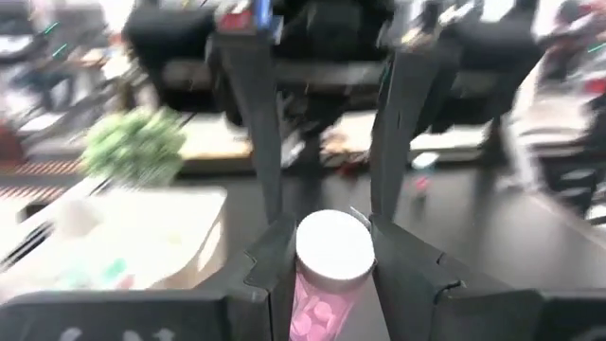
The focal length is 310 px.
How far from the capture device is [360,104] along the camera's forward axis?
16.9cm

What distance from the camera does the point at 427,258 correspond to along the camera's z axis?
72mm

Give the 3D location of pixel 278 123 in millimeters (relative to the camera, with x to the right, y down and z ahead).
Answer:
(-11, -21, 127)

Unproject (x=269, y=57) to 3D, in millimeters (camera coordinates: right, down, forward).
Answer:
(-15, -49, 129)

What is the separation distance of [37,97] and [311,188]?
400.1cm

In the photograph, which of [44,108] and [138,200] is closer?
[138,200]

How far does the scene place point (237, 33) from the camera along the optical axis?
0.137 meters

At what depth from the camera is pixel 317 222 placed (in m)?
0.100

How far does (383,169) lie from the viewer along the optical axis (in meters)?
0.120

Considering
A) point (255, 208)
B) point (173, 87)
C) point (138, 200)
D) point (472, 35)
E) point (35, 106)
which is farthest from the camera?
point (35, 106)

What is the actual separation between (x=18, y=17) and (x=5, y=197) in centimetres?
206.7

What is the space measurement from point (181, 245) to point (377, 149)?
32.6cm

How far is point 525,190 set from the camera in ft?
1.654

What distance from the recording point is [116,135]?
0.443 meters

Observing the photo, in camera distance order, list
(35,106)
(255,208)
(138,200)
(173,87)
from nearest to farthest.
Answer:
1. (173,87)
2. (138,200)
3. (255,208)
4. (35,106)

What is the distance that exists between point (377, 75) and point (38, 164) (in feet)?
11.540

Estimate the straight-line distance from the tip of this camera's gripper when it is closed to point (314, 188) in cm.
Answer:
41.9

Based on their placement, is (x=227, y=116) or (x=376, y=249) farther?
(x=227, y=116)

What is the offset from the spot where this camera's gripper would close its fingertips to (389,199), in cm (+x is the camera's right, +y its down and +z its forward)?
(2.2, -0.9, 0.7)

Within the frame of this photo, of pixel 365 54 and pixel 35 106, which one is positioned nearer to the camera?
pixel 365 54

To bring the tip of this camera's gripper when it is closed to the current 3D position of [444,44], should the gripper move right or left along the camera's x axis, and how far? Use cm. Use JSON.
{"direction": "right", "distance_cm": 5.3}

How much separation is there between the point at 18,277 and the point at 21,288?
12mm

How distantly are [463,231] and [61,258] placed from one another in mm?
458

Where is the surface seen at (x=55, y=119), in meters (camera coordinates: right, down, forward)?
(-2.708, -0.580, 3.280)

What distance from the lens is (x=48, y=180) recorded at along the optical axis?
240.3 cm

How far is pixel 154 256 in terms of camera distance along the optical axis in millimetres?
376

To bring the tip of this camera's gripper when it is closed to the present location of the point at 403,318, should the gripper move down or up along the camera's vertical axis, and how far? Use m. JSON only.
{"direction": "down", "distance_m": 0.018}
